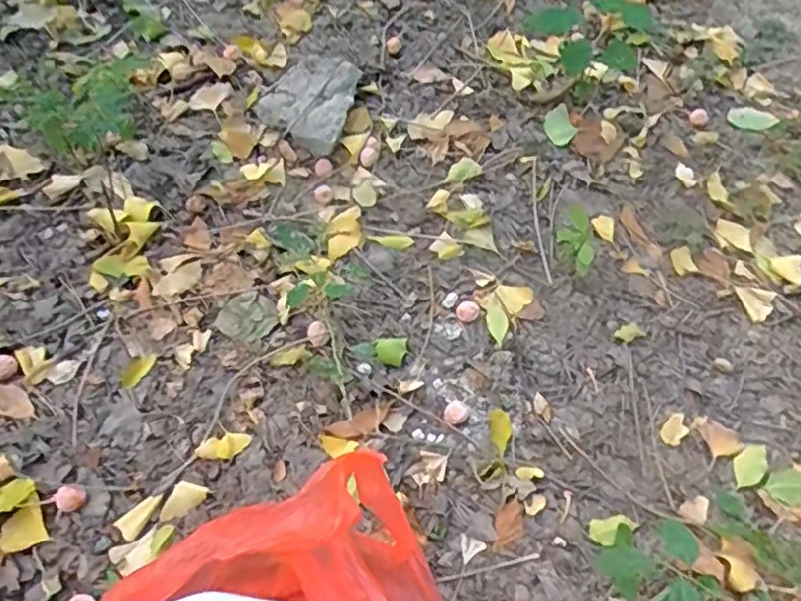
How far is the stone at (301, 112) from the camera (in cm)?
79.0
